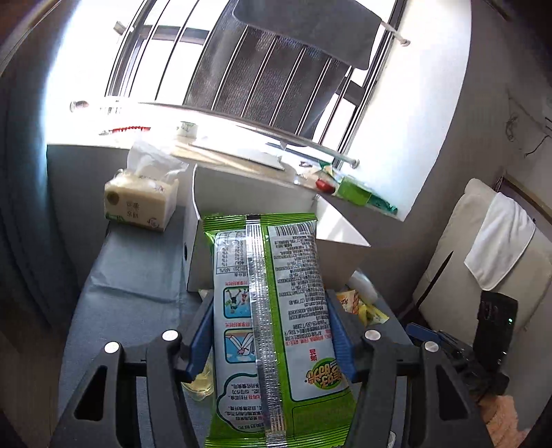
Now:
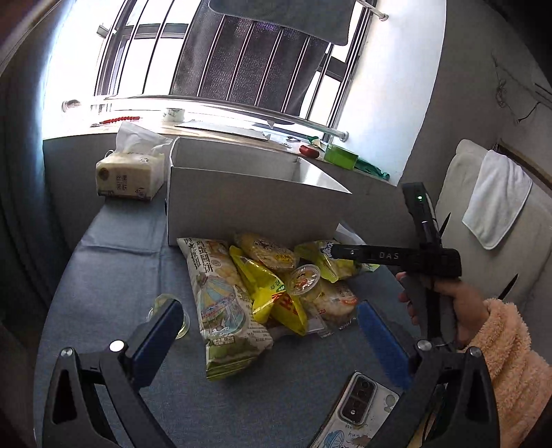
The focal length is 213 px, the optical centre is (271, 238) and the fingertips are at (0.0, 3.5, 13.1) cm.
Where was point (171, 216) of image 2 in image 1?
[193, 266]
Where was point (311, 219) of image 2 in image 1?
[331, 272]
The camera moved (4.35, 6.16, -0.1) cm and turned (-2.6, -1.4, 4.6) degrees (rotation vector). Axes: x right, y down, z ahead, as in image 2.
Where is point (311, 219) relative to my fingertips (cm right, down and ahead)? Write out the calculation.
Same point in image 1: (331, 272)
Lens distortion: small
Corrected for the turn = (331, 272) rotated by (2.6, 1.4, -4.6) degrees = (338, 257)
Parallax in y = 257 - 219 = 38 px
Pixels from centre = 257 - 238 = 19 px
Depth = (focal length · move down - pixels from centre · move ahead) / parallax = (213 · 6.16 - 19 · (-0.1)) / 38 = (1312.08 - (-1.9)) / 38 = 1313.98 / 38 = 34.6 cm
Right of the camera = (x - centre x) · depth / focal length = (311 - 271) · 34.6 / 213 = 6.5 cm
Down from the camera = (y - centre y) · depth / focal length = (219 - 238) · 34.6 / 213 = -3.1 cm
Offset = (right, down, depth) - fingertips = (6.5, -3.1, 34.6) - (0.0, 3.5, 13.1) = (6.5, -6.6, 21.5) cm
Would the fingertips close on that exact spot? no
